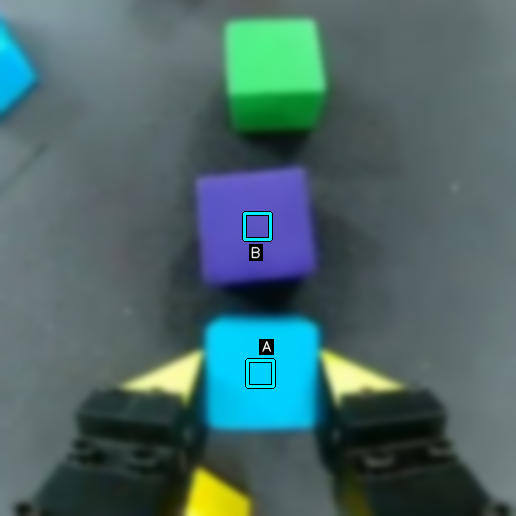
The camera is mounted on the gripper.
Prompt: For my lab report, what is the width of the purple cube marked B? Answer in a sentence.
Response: That'd be about 30 millimeters.

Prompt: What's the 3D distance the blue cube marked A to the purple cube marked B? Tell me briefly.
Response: Roughly 41 millimeters.

